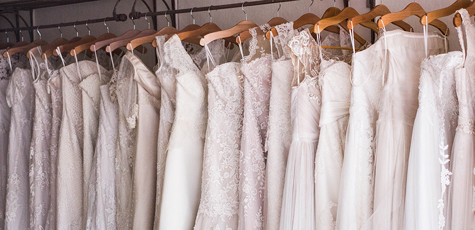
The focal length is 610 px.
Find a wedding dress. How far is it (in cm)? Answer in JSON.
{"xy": [91, 123], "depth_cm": 371.1}
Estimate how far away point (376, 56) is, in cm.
300.5
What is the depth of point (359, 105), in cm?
297.7
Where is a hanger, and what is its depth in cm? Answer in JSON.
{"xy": [152, 37], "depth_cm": 351.4}
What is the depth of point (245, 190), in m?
3.18
